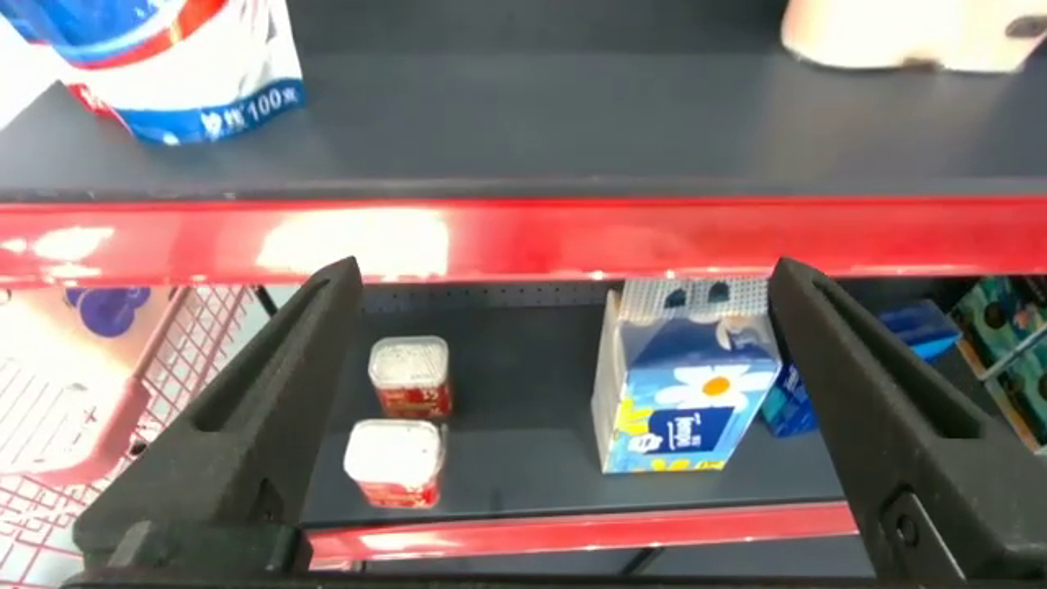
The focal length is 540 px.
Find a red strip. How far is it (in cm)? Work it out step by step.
Position in the image: (656, 238)
Endpoints: (523, 200), (523, 280)
Apparent span = 280 - 200 = 80 px
Physical span ~ 3.8 cm
Distance from the camera = focal length * physical span / apparent span = 540 * 3.8 / 80 = 25.6 cm
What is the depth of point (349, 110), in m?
0.30
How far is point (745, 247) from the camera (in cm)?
26.2
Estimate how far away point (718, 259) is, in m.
0.26
